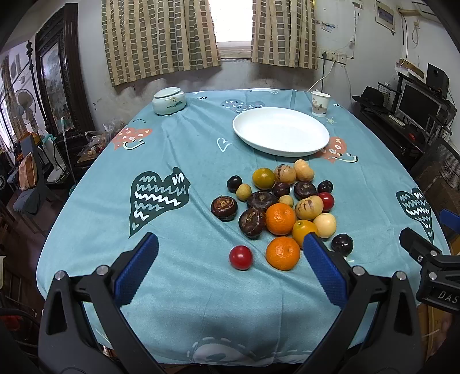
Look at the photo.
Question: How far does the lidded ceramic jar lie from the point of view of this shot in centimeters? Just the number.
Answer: 57.3

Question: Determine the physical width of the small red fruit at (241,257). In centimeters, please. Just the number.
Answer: 3.0

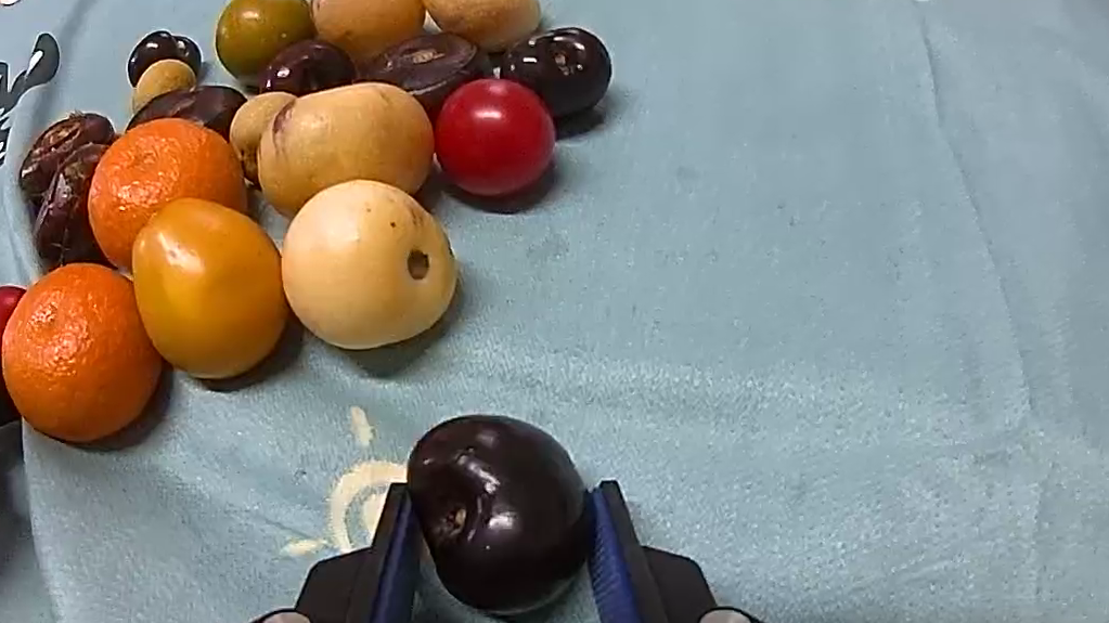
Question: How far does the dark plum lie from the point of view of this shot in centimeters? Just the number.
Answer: 10.5

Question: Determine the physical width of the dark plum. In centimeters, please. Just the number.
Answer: 2.8

